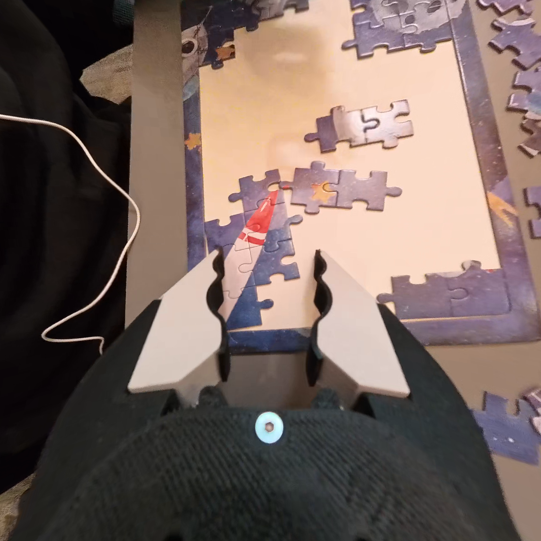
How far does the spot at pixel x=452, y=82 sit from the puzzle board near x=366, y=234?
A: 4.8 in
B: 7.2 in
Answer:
A: 4.8 in
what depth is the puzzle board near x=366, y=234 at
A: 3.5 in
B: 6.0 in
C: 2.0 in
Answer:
B: 6.0 in
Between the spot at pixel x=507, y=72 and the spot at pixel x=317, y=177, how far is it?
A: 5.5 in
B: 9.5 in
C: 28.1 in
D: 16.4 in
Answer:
A: 5.5 in
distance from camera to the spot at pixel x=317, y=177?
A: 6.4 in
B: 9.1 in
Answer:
A: 6.4 in
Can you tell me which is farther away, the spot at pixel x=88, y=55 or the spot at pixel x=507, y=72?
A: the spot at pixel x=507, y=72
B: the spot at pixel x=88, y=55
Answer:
B: the spot at pixel x=88, y=55
